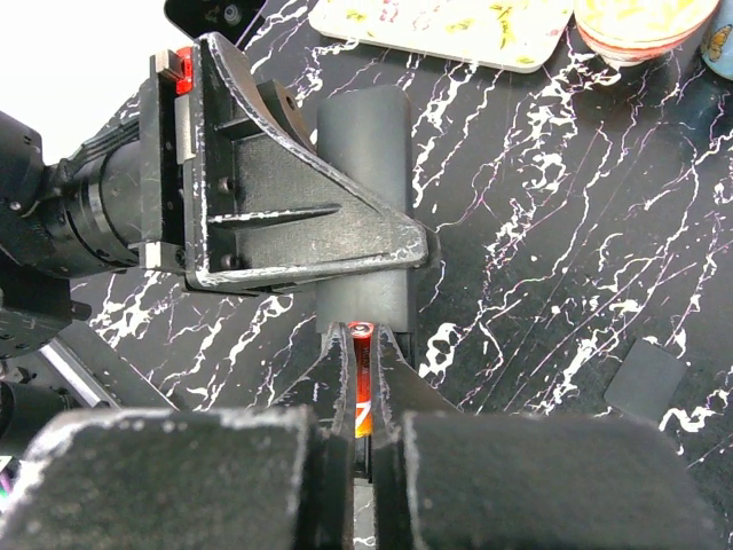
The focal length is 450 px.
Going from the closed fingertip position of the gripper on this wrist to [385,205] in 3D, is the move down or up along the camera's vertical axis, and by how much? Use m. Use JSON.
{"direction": "up", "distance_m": 0.045}

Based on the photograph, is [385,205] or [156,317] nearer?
[385,205]

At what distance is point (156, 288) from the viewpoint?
0.470 meters

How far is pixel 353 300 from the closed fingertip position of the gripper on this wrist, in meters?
0.021

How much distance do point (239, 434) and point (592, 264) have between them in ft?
1.278

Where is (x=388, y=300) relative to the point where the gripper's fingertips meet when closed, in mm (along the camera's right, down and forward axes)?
(8, -12, 13)

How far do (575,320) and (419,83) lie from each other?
0.992 ft

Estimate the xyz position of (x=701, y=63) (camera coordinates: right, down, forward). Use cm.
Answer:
(31.2, -20.4, 41.9)

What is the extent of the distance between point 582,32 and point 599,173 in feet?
0.442

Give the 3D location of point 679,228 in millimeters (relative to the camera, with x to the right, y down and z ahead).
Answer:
(255, -42, 367)

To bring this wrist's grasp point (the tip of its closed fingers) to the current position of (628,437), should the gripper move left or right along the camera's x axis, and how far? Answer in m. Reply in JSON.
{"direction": "right", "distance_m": 0.021}

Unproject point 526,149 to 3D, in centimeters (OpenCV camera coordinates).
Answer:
(14.9, -12.5, 42.9)

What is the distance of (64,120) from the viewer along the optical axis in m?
0.575

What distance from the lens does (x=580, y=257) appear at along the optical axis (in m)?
0.378

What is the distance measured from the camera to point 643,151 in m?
0.400

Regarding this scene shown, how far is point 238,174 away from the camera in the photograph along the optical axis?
0.586 feet

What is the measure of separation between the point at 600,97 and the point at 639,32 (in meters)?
0.074

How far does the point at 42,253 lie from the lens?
0.208 m

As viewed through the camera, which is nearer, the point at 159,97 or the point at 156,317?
the point at 159,97

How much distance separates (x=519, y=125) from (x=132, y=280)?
43.4 cm

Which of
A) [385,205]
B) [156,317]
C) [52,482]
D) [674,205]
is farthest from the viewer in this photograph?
[156,317]

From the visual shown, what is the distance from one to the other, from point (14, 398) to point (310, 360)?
0.841ft

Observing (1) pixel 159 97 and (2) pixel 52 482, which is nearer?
(2) pixel 52 482

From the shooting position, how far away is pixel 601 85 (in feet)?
1.429

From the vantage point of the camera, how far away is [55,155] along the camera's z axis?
1.911 feet

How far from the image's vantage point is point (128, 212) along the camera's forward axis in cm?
18.9

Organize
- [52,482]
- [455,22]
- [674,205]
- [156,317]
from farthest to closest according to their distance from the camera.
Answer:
[455,22]
[156,317]
[674,205]
[52,482]
